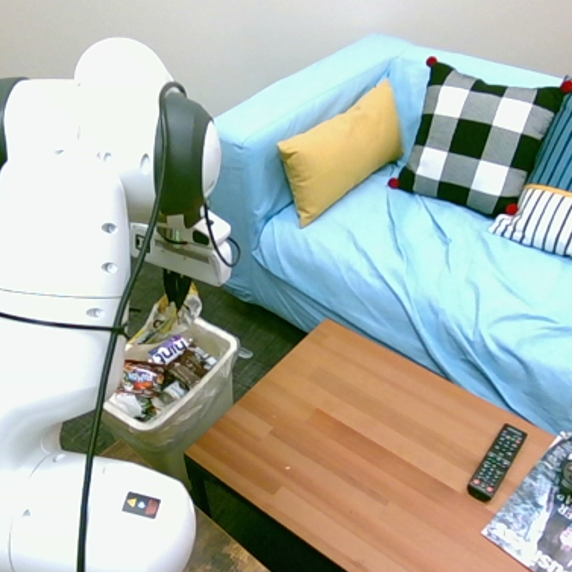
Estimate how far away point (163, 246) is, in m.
1.068
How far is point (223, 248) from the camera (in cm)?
103.9
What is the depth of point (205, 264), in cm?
104.8
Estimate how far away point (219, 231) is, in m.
1.024
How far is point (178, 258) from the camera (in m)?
1.065
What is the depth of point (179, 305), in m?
1.140
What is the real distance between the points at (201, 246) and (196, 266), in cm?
5.5
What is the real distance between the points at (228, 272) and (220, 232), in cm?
7.7
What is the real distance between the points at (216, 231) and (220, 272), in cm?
7.2
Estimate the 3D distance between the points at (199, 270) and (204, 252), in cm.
4.7
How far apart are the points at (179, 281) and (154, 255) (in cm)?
6.6
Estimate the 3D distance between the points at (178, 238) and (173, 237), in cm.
0.8
